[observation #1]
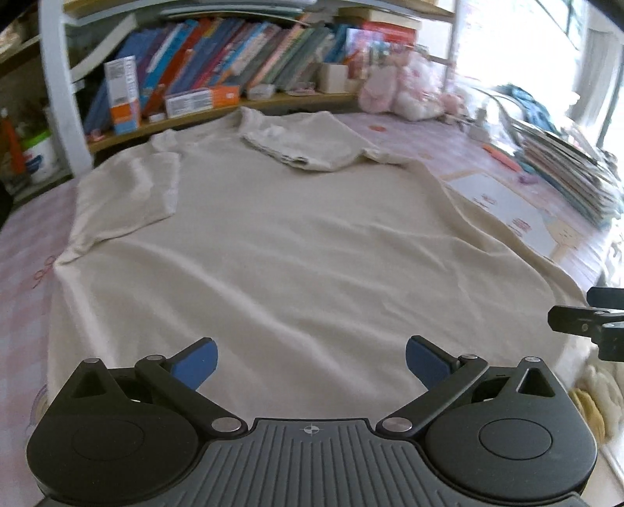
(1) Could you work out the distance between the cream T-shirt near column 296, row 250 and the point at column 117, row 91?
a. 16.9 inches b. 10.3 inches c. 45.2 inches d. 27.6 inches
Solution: a.
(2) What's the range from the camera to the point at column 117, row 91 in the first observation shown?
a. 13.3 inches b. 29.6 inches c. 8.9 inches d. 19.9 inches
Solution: a.
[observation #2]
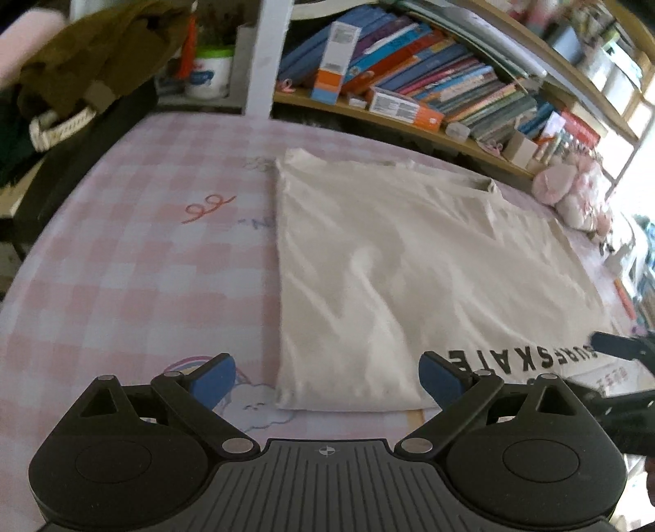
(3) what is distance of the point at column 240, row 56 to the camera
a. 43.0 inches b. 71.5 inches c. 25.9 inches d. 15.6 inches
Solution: d.
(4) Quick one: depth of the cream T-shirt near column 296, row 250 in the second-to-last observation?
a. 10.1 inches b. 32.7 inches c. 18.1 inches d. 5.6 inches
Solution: a.
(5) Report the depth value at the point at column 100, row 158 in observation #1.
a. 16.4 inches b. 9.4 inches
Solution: a.
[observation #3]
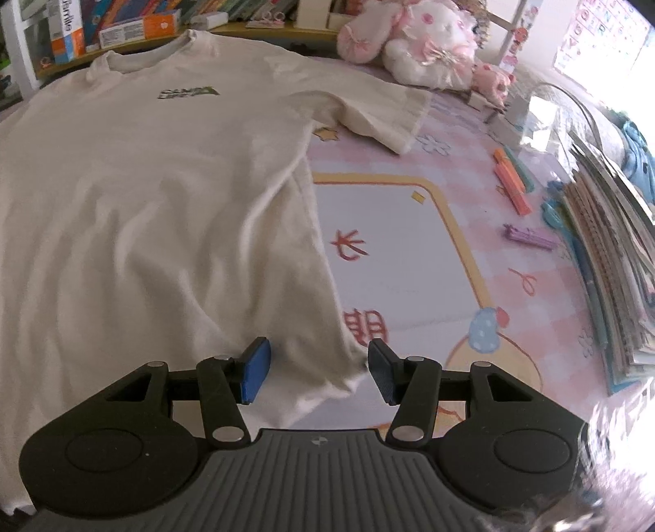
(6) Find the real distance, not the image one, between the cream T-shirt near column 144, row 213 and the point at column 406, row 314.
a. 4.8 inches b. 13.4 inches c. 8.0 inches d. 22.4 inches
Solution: c.
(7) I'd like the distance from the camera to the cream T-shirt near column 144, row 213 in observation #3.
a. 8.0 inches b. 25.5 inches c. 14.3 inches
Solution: a.
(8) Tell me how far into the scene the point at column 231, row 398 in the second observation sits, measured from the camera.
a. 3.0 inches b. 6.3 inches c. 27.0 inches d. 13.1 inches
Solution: b.
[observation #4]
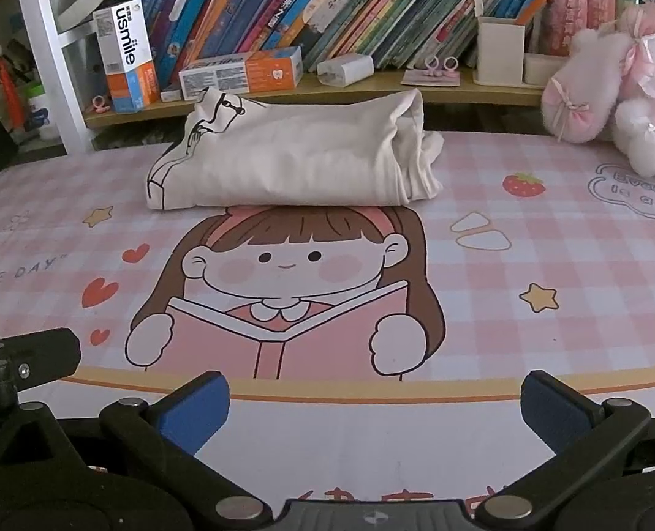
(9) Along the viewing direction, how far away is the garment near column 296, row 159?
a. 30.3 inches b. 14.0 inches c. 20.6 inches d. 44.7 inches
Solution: b.
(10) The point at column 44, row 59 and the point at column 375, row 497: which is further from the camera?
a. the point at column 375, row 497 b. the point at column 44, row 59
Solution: b.
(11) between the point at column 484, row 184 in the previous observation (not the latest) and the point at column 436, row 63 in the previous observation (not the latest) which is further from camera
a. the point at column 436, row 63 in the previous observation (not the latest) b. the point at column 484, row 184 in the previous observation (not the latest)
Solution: a.
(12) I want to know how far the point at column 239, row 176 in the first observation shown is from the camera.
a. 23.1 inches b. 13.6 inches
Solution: b.
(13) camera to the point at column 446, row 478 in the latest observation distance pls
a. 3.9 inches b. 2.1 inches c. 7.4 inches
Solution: c.
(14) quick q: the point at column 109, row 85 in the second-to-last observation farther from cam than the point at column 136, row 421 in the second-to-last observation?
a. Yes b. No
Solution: a.
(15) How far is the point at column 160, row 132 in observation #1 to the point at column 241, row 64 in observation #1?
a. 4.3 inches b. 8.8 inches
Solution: b.
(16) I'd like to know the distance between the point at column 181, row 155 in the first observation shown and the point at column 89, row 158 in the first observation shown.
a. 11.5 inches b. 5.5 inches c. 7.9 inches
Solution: c.
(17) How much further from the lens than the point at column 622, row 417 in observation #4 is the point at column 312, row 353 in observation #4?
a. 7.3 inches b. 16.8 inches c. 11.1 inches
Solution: a.
